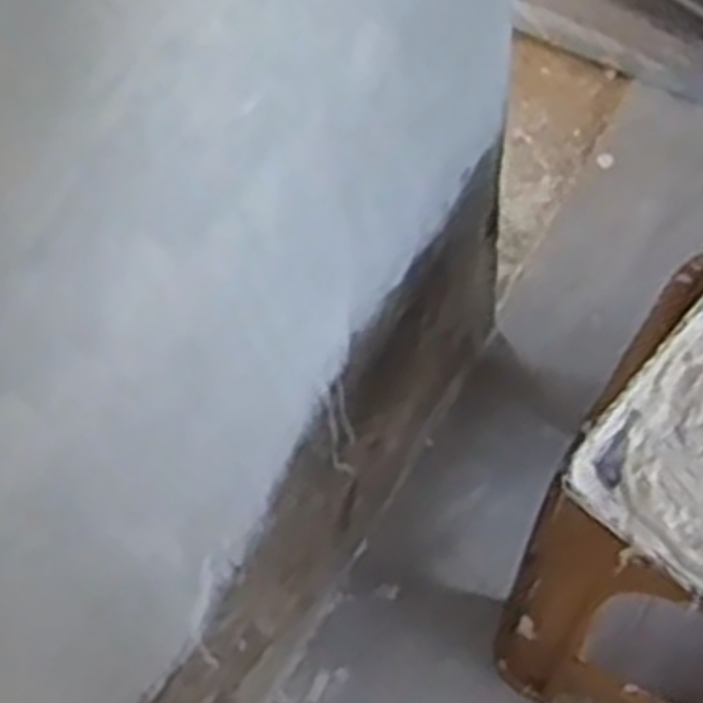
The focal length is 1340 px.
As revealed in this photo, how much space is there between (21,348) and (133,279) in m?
0.09

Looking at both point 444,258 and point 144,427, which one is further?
point 444,258

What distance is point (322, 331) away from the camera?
101.4 centimetres

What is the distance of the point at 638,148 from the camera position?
5.275 feet

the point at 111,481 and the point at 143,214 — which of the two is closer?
the point at 143,214

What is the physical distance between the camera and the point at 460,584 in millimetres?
1410

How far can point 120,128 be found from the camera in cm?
61.9

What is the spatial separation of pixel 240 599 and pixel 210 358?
0.36 metres

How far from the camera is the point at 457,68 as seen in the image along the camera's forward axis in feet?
3.30

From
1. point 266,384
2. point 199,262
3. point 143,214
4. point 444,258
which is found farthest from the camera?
point 444,258

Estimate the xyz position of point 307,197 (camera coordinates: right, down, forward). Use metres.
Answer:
(-0.028, -0.099, 0.869)

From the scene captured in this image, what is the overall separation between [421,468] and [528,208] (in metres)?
0.37

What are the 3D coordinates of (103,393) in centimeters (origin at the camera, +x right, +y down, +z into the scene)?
(-13.3, 2.3, 73.1)

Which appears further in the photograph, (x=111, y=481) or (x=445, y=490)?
(x=445, y=490)

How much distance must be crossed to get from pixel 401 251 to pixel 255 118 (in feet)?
1.24

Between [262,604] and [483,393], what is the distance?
0.41 metres

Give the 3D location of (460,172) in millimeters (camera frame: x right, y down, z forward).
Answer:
(95, -154, 1156)

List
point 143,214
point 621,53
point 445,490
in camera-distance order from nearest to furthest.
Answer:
point 143,214
point 445,490
point 621,53

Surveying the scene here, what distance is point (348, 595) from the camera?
1405 mm

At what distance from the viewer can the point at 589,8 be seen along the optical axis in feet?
5.05

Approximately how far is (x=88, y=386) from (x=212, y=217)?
0.374ft

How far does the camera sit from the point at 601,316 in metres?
1.52

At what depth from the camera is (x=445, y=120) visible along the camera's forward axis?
41.94 inches
